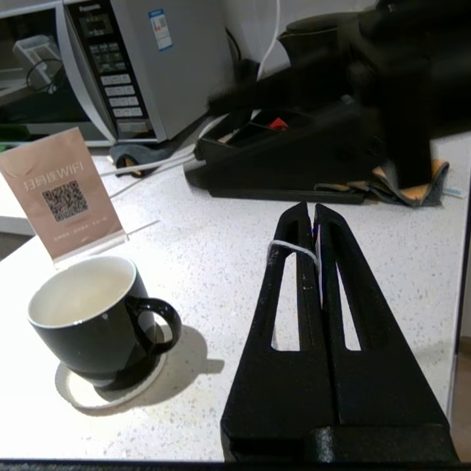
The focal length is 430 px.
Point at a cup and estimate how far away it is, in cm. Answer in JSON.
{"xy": [88, 321], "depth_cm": 32.4}
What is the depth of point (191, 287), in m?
0.488
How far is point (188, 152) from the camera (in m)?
0.803
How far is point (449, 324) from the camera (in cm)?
38.5
